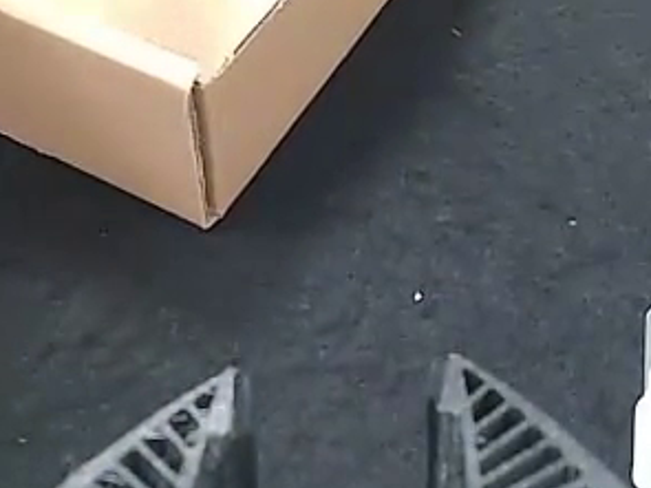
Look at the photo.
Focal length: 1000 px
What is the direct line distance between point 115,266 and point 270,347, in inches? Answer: 1.8
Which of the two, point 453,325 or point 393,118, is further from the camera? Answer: point 393,118
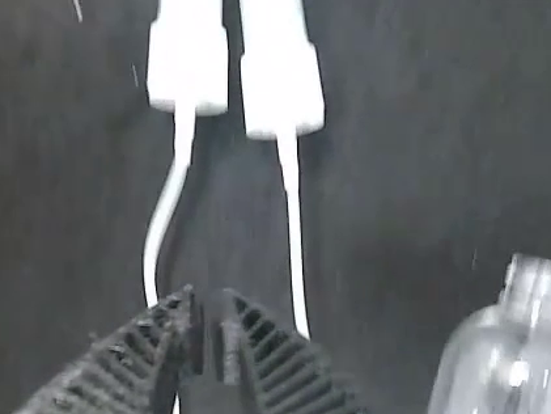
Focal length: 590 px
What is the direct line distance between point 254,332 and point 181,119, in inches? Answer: 3.3
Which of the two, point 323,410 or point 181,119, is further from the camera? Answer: point 181,119
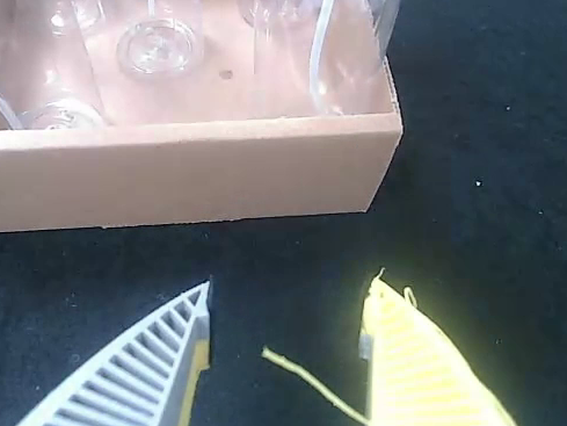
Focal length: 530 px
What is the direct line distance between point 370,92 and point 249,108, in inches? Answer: 2.6
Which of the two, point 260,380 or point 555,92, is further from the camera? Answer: point 555,92
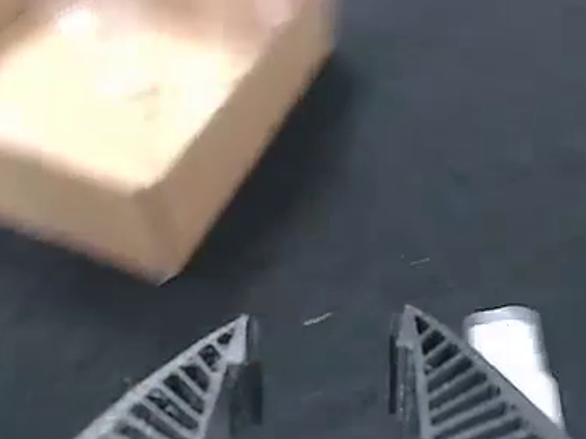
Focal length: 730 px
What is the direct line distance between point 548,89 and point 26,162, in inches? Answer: 8.5
